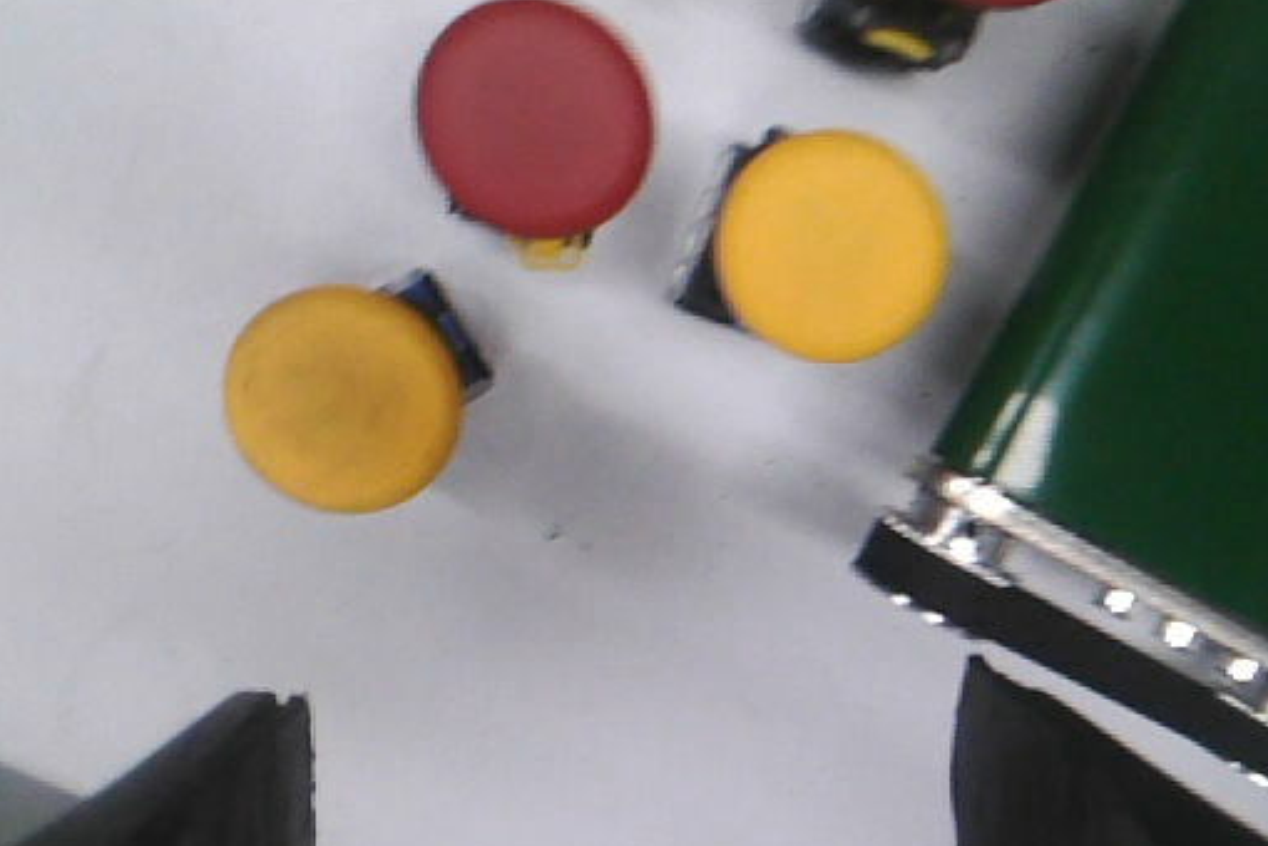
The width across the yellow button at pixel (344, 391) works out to 3.7cm.
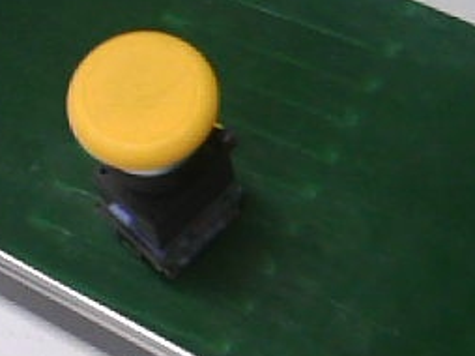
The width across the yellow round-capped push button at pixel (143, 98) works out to 3.6cm.
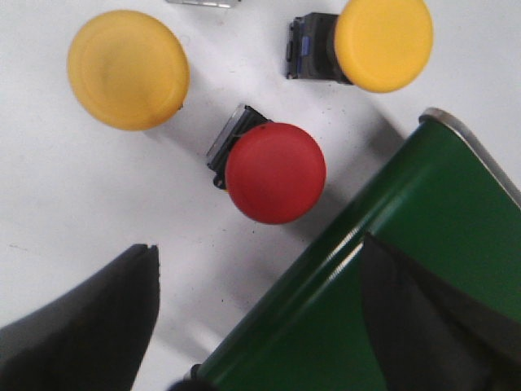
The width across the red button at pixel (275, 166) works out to 3.8cm.
